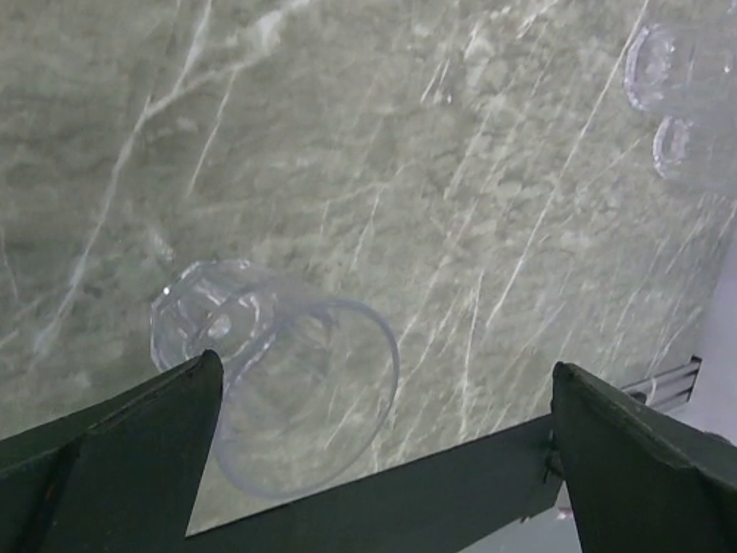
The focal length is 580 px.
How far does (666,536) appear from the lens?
7.8 cm

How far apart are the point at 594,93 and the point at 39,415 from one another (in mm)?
409

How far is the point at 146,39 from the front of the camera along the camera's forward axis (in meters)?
0.231

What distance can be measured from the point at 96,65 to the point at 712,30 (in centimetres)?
53.5

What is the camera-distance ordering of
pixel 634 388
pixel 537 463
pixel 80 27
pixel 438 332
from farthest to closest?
pixel 634 388 → pixel 537 463 → pixel 438 332 → pixel 80 27

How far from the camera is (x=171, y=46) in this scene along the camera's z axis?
0.779 ft

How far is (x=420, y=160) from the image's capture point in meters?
0.340

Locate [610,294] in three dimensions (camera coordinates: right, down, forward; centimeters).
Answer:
(23.8, 1.7, 54.9)

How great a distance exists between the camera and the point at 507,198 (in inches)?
15.83

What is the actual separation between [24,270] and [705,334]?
32.95 inches

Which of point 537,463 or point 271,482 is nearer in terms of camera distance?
point 271,482

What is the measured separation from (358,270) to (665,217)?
39.9cm

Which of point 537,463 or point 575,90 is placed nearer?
point 575,90

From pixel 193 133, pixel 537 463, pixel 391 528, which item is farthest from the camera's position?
pixel 537 463

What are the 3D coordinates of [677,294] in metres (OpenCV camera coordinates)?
(0.370, 0.021, 0.665)

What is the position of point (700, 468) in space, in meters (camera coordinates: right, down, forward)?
(0.045, 0.026, 0.074)

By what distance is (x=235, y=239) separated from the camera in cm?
28.0

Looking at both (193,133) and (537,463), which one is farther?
(537,463)

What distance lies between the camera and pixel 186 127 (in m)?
0.250

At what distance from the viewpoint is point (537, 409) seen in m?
0.527

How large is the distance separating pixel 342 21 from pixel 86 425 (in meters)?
0.237

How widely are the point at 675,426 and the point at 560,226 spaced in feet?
1.255

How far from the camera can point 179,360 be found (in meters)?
0.280
